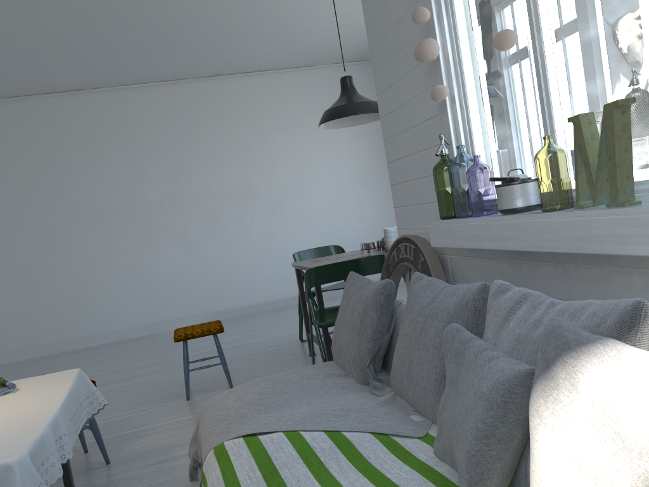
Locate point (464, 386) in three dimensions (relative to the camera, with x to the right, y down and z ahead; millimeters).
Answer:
(400, 380, 1607)

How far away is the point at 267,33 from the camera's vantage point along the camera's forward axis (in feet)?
22.9

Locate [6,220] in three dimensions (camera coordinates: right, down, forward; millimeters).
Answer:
(-4479, -470, 7918)

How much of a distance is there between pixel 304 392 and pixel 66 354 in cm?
635

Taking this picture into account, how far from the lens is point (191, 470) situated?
3.14m

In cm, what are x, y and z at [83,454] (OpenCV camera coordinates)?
(-164, 137, 383)

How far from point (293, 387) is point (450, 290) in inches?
38.6

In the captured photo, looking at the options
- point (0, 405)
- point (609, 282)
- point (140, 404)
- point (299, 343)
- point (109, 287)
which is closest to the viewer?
point (609, 282)

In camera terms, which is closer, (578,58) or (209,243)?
(578,58)

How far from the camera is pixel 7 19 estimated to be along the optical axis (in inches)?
212

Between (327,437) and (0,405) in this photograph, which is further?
(0,405)

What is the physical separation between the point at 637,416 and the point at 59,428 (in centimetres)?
215

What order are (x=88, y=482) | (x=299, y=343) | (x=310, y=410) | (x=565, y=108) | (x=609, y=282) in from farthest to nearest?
1. (x=299, y=343)
2. (x=88, y=482)
3. (x=310, y=410)
4. (x=565, y=108)
5. (x=609, y=282)

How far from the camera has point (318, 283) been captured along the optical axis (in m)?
4.07

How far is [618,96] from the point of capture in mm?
1828

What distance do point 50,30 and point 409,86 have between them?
14.6 ft

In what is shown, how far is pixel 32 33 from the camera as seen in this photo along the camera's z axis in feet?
19.0

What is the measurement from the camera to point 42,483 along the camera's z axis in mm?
1955

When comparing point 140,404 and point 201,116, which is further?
point 201,116

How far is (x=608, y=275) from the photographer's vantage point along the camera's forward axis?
1.92 m

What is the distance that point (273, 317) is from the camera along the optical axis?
8079mm

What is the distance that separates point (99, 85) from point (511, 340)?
25.8ft

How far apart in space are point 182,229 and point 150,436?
16.1 ft
